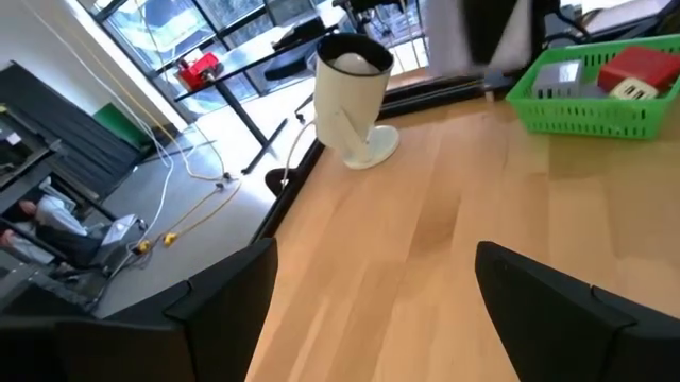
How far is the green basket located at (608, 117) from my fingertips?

369 mm.

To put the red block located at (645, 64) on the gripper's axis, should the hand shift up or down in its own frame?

Up.

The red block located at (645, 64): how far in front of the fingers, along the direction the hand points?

276 mm.

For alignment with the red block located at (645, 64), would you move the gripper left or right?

Right.

